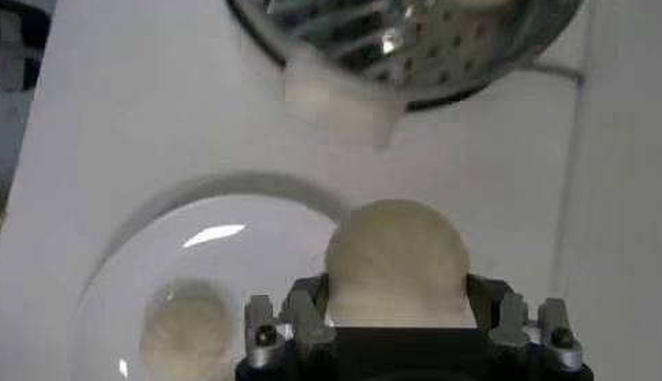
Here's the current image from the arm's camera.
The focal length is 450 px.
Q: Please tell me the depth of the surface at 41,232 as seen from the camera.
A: About 18.0 in.
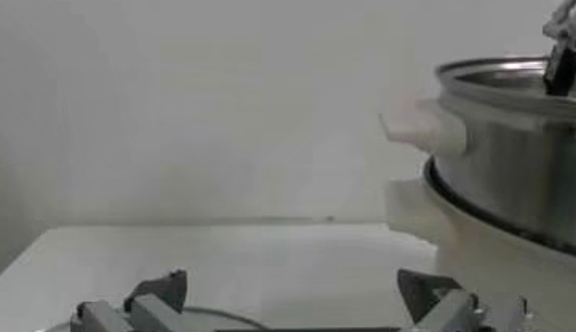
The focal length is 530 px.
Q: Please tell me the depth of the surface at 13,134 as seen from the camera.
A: About 25.1 in.
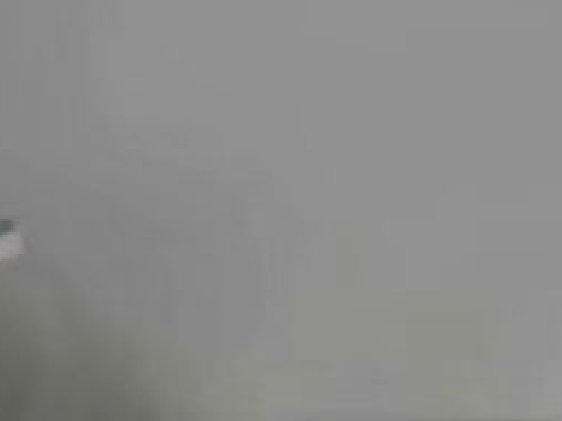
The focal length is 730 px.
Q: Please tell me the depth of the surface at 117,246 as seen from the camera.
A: About 27.2 in.
